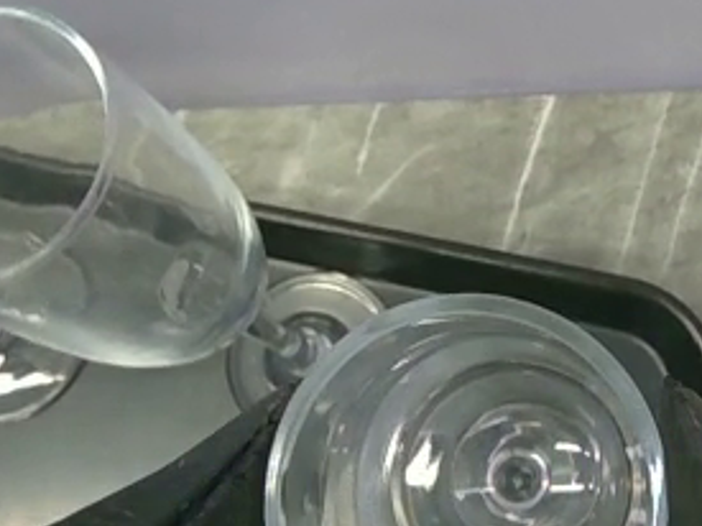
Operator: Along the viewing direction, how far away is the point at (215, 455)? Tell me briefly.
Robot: Estimated at 115 millimeters.
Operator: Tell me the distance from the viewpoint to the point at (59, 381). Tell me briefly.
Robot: 404 millimeters, roughly.
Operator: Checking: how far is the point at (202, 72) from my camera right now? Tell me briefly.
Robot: About 398 millimeters.
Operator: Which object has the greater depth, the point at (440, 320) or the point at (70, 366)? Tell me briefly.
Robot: The farther one is the point at (70, 366).
